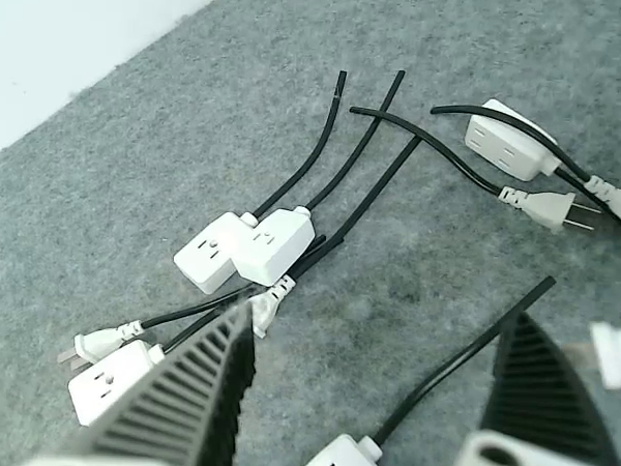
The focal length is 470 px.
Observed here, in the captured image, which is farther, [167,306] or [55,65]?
[55,65]

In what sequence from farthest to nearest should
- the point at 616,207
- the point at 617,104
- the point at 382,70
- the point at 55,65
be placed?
1. the point at 55,65
2. the point at 382,70
3. the point at 617,104
4. the point at 616,207

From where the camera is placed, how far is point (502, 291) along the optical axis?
258 millimetres

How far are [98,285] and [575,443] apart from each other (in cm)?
30.7

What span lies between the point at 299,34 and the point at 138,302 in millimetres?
248

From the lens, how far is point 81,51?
39.0cm

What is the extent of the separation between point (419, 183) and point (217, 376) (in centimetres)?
23.3

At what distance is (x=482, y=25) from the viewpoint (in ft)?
1.144

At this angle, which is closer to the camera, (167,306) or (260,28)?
(167,306)

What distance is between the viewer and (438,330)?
0.838 ft

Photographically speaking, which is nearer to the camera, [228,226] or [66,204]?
[228,226]

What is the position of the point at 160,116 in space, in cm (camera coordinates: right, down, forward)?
(-12.1, -9.4, 37.8)

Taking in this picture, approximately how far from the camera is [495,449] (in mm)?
71

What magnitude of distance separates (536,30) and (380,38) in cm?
11.0

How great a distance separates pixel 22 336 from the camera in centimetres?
31.1

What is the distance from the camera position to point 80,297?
12.41 inches

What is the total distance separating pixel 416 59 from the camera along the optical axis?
1.141 ft

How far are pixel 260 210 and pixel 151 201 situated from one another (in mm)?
90

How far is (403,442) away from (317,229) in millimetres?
132

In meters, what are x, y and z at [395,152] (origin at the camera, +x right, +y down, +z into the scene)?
(0.057, -0.054, 0.314)

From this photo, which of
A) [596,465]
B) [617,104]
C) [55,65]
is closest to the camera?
[596,465]

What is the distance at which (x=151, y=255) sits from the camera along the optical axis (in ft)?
1.044

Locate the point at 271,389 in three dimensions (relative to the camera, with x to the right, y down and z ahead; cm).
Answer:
(-2.2, 8.7, 26.0)
